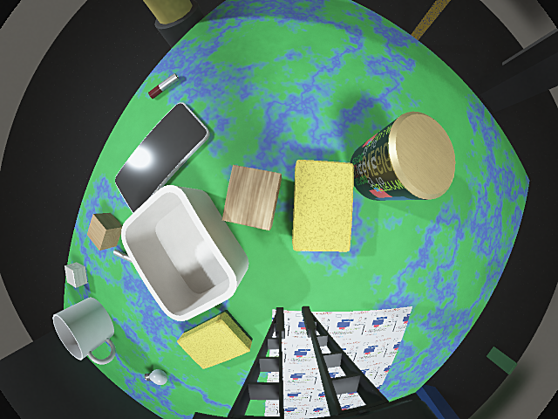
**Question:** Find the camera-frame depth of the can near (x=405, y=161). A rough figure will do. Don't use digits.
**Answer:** thirteen centimetres

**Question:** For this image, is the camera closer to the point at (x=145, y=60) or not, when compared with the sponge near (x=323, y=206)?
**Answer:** no

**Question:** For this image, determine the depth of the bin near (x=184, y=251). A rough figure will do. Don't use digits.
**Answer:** twenty-five centimetres

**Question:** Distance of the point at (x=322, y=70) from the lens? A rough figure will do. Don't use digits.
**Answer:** twenty-four centimetres

